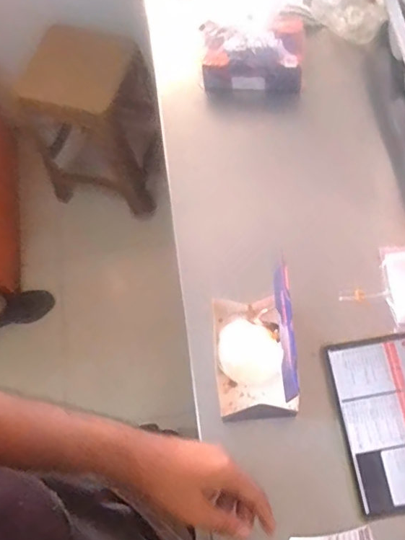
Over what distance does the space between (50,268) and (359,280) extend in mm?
1247

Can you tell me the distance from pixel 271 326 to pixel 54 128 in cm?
125.5

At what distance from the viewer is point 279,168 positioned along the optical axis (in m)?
0.951

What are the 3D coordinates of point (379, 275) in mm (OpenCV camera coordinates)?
(283, 9, 786)

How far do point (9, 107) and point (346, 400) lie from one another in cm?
138.5

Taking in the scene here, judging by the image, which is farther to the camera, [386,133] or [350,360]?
[386,133]

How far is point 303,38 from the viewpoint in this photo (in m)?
0.945

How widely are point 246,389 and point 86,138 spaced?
1.258 m

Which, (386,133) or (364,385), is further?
(386,133)

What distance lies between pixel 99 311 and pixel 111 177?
45.9cm

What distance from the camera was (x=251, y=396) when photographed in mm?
730

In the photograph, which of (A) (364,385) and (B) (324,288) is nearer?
(A) (364,385)

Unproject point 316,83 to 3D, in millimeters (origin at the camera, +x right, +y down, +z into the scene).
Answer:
(215, -344, 968)

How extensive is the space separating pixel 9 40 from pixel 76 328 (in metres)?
0.879

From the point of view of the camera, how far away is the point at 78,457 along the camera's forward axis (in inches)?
18.79

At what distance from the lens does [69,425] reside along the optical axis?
1.560 ft

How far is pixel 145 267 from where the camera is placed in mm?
1786

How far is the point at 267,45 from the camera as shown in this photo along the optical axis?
94.1cm

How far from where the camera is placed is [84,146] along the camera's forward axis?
1.770 meters

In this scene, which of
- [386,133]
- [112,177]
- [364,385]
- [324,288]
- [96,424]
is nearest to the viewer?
[96,424]

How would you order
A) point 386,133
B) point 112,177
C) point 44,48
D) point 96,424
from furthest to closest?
point 112,177, point 44,48, point 386,133, point 96,424

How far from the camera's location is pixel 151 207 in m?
1.798

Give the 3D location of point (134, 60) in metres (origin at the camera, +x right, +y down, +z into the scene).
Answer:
(-0.210, -0.663, 1.743)
